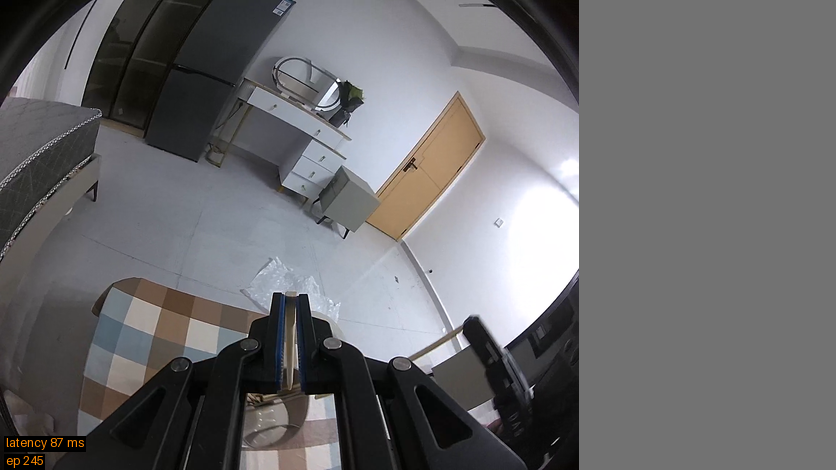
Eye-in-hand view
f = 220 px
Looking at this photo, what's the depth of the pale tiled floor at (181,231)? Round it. The camera is separated from the pale tiled floor at (181,231) by 1.0m.
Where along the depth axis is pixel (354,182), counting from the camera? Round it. In camera coordinates, pixel (354,182) has a depth of 1.6m.
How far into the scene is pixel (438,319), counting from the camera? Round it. The estimated depth of pixel (438,319) from the camera is 2.1m.
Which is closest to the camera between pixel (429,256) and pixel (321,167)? Between pixel (429,256) and pixel (321,167), the lens is nearest to pixel (321,167).
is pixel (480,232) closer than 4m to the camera Yes.
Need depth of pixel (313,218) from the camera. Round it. Pixel (313,218) is at a depth of 1.9m.
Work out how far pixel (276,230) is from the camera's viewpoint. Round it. From the viewpoint of this photo, pixel (276,230) is 1.5m away.
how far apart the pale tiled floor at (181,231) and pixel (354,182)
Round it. A string stretched from the pale tiled floor at (181,231) to pixel (354,182) would measure 1.3m.
